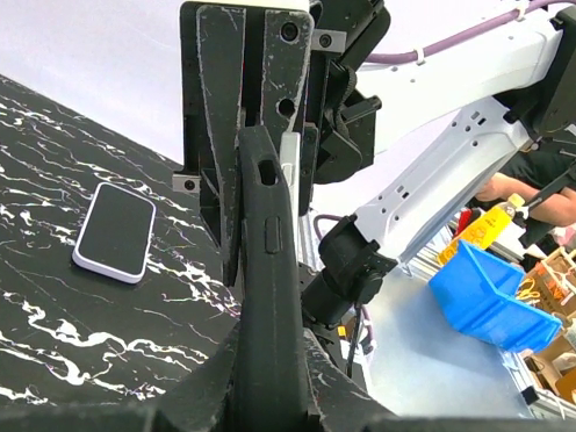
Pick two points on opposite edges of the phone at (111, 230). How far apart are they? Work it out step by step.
True size ≈ 7.5 cm
Opposite edges: (85, 221), (149, 244)
Size in pixels = √((149 − 85)² + (244 − 221)²) = 68 px
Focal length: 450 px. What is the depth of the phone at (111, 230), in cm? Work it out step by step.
Distance from the camera = focal length × true size ÷ size in pixels = 450 × 7.5 ÷ 68 = 49.6 cm
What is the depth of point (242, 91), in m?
0.205
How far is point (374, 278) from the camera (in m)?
0.532
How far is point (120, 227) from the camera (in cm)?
52.9
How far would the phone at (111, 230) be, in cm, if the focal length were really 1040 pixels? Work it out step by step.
Distance from the camera = focal length × true size ÷ size in pixels = 1040 × 7.5 ÷ 68 = 114.7 cm
